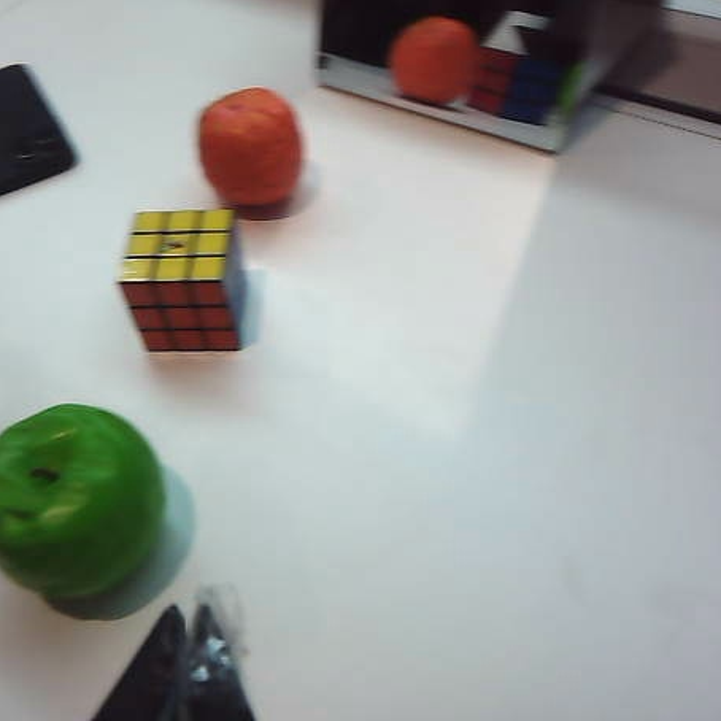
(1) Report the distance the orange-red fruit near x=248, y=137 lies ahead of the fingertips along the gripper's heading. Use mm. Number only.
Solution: 372
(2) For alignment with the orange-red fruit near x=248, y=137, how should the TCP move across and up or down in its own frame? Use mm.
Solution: 6 to the left; 43 down
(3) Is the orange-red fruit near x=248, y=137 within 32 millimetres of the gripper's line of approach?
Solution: no
